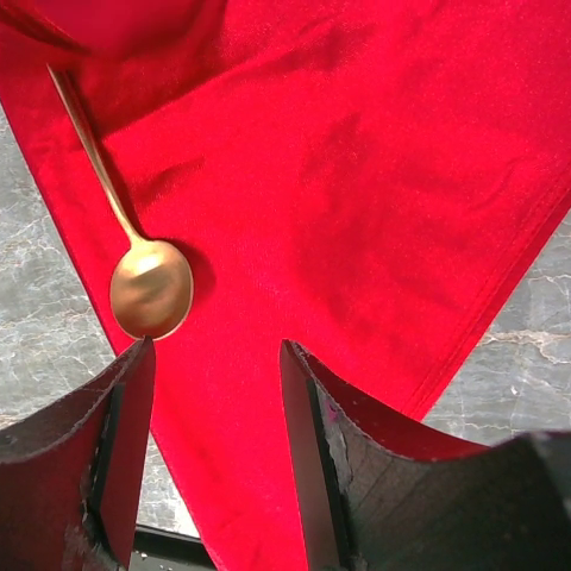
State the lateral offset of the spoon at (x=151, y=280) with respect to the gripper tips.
Best guess: 3.4 centimetres left.

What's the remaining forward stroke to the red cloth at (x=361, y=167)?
I'd say 9.4 centimetres.

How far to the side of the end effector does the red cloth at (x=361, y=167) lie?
From here, 6.5 centimetres right.

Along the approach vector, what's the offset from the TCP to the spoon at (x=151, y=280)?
That'd be 7.7 centimetres.

